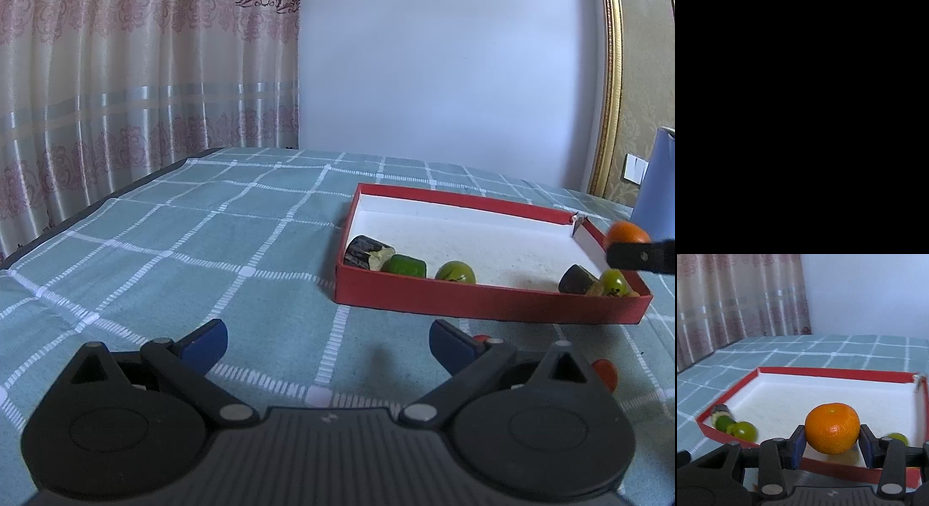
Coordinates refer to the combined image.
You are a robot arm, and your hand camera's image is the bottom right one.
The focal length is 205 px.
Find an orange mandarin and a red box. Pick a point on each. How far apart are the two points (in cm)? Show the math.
Orange mandarin: pixel (831, 428), depth: about 12.2 cm
Red box: pixel (834, 371), depth: about 36.4 cm
Offset across the image: about 4.7 cm
Depth offset = 36.4 - 12.2 = 24.2 cm
Distance = sqrt(offset across the image^2 + depth offset^2) = sqrt(4.7^2 + 24.2^2) = 24.7 cm
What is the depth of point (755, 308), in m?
1.073
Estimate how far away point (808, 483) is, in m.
0.201
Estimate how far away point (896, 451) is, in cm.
8.3
